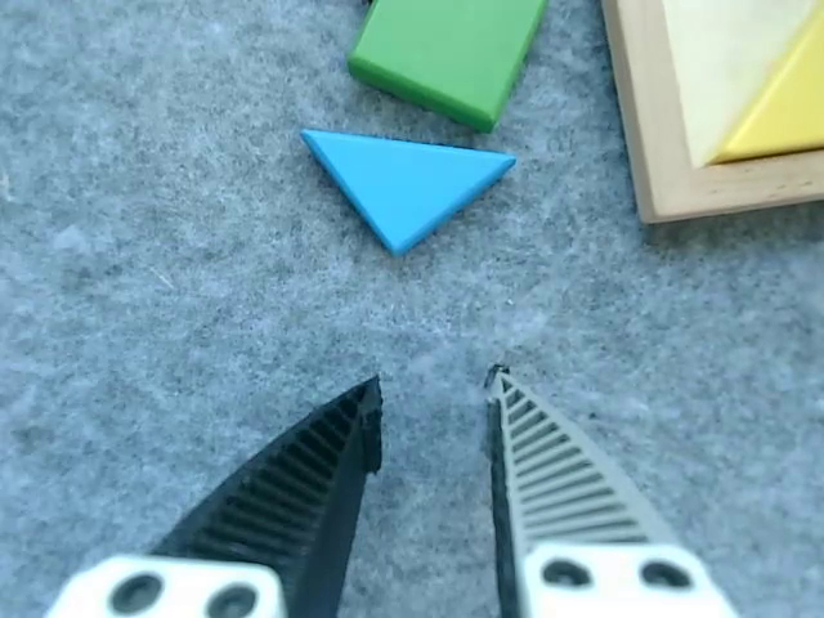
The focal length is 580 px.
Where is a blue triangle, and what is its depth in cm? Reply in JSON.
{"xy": [404, 187], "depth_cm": 12.2}
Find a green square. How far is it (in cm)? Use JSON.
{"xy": [447, 57], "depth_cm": 12.1}
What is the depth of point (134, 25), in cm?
13.2
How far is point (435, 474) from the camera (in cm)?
12.5
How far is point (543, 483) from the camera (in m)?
0.090
